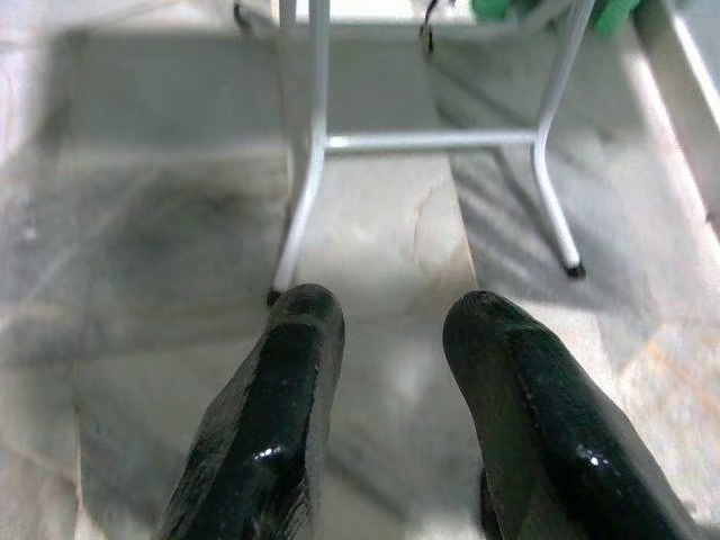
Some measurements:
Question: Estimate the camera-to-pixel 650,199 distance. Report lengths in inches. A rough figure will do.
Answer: 34 in

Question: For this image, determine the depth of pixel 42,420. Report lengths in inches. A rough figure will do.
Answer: 25 in

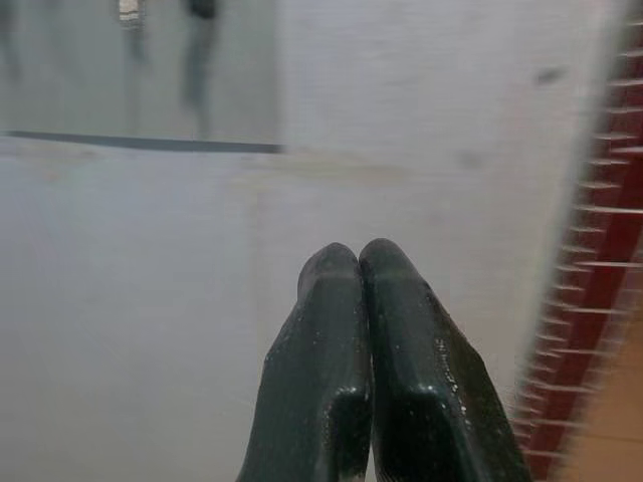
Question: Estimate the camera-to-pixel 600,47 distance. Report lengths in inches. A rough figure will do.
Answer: 12 in

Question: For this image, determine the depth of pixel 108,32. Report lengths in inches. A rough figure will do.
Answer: 14 in

